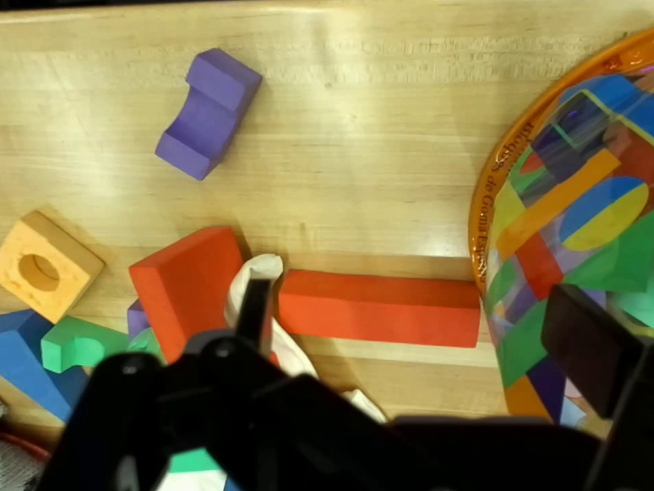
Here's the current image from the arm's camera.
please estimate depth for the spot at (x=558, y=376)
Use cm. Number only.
18.4

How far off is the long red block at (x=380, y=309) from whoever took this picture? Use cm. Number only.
37.2

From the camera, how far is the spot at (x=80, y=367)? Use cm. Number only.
51.0

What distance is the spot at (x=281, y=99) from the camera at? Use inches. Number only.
13.6

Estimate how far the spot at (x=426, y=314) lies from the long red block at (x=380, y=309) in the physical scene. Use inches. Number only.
1.3

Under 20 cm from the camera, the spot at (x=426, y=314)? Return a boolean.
false

